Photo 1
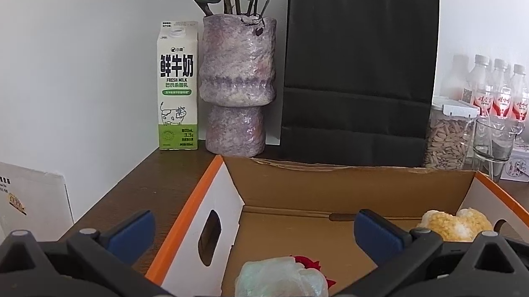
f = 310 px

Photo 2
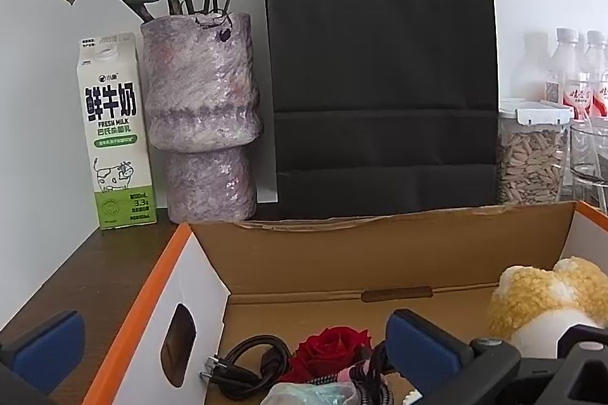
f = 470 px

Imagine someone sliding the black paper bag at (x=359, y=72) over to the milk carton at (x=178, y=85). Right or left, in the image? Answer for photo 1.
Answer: left
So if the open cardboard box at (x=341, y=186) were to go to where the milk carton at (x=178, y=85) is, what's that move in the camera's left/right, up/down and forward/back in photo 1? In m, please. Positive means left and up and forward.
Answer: 0.235, 0.146, 0.184
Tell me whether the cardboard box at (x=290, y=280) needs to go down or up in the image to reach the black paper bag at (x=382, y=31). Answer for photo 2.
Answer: up
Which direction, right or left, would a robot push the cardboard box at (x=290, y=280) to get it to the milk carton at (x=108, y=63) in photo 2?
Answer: left
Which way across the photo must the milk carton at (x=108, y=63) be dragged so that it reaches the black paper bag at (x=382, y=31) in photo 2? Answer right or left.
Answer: right
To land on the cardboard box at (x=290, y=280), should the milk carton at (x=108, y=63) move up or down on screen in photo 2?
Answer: down
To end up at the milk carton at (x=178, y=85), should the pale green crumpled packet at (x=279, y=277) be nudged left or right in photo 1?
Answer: left
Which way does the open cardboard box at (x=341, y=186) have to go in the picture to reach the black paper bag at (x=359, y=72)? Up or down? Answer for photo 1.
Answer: up
